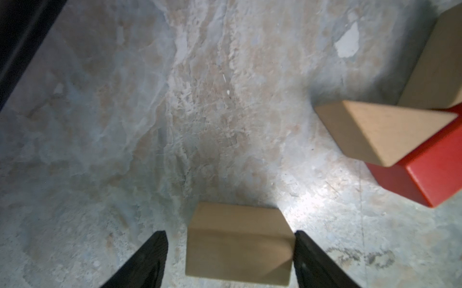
> Which way would you flick the red block near 416,170, right or left from the camera's view, to widen its gap to the tan block near 241,239?
Right
> If a robot misplaced the tan block near 241,239 onto the red block near 416,170's location, which direction in the image fixes it, left or right?
Left
